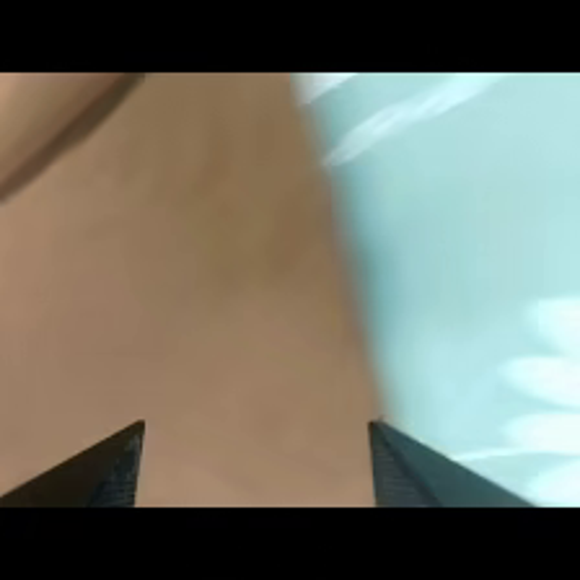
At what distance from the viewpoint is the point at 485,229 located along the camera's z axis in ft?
0.610

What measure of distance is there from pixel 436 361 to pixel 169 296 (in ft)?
0.415

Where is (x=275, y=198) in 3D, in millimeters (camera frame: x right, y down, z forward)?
(9, -48, 227)

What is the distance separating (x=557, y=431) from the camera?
0.193m

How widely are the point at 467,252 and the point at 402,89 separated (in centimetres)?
5.6

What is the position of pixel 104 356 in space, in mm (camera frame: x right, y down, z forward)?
(-79, 18, 319)

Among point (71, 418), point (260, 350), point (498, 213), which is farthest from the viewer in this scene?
point (71, 418)

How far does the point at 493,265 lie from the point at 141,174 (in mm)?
155

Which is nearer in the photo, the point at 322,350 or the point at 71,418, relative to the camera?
the point at 322,350

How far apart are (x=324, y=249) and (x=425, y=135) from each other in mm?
54

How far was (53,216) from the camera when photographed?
30.7 centimetres

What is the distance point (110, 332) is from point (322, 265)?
13.5 centimetres

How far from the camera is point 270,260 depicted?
23.8 cm

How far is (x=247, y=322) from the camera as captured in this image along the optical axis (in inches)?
10.04

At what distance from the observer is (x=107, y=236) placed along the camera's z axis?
0.949 feet

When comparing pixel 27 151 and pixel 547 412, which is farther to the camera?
pixel 27 151

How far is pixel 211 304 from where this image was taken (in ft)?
0.866

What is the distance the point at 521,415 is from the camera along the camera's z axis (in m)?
0.198

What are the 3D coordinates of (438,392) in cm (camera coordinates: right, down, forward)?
(6.7, 2.5, 21.2)

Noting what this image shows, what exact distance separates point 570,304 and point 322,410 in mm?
104

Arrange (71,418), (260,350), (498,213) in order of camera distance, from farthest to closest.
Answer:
(71,418) → (260,350) → (498,213)

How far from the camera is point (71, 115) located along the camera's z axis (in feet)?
0.912

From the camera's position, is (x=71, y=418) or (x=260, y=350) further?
(x=71, y=418)
